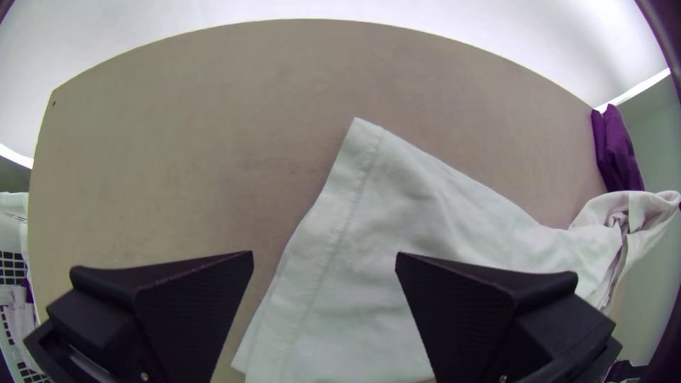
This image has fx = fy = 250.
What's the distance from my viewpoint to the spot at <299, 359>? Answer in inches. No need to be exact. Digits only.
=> 5
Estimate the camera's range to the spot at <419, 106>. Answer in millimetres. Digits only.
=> 175
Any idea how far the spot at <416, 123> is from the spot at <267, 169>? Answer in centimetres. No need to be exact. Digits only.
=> 12
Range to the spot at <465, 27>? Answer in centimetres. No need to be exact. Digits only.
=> 21
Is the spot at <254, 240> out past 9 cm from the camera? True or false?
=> true
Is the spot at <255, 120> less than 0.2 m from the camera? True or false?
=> true
